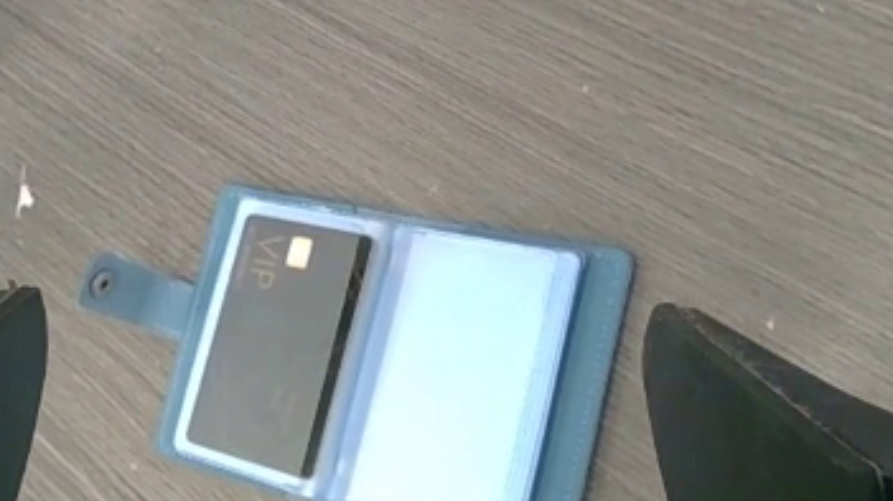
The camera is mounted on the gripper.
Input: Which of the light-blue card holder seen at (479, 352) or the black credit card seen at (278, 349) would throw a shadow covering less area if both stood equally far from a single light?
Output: the black credit card
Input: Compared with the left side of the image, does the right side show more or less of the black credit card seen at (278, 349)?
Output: less
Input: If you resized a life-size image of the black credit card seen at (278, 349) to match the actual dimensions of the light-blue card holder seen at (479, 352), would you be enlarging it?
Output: yes
